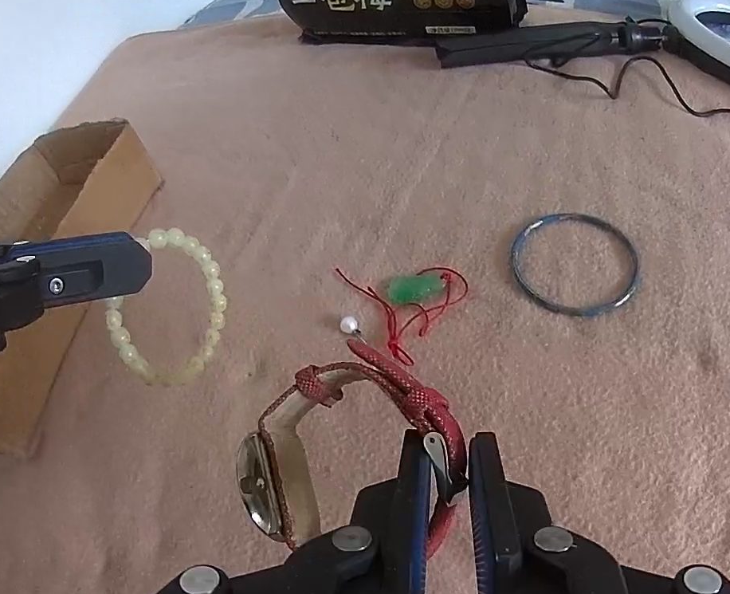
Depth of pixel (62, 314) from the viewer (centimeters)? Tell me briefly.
Depth: 29.1 centimeters.
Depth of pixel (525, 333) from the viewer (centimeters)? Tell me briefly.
Depth: 22.9 centimeters.
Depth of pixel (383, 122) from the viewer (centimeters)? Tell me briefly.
Depth: 35.4 centimeters.
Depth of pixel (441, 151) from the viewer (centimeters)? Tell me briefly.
Depth: 32.1 centimeters.
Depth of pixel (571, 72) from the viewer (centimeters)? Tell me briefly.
Depth: 35.3 centimeters.
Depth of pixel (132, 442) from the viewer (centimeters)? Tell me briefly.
Depth: 24.6 centimeters.
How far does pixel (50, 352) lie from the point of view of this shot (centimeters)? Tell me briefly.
About 28.2 centimeters from the camera.
